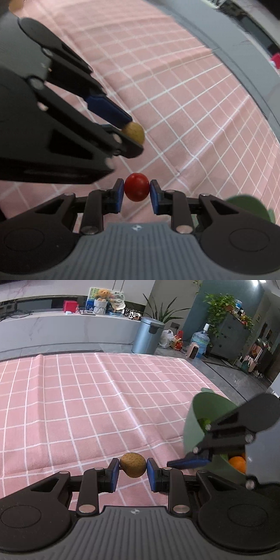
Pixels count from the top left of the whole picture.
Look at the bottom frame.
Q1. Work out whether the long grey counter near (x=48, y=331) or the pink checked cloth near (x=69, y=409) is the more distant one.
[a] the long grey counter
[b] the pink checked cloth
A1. a

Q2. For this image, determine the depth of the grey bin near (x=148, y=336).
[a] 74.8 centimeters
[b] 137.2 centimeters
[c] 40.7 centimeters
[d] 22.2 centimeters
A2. b

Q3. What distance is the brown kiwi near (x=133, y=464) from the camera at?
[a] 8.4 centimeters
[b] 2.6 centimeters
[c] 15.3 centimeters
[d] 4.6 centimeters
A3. c

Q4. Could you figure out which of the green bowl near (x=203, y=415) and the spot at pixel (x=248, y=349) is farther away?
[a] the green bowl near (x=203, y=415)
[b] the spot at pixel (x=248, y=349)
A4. b

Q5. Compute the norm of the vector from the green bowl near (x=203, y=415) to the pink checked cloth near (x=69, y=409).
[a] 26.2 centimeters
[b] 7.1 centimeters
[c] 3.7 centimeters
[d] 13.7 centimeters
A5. a

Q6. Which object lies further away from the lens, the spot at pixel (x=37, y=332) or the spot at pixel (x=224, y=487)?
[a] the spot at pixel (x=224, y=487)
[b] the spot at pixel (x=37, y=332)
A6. b

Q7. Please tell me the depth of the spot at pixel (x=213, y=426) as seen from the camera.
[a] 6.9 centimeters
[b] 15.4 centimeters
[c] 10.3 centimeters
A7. b

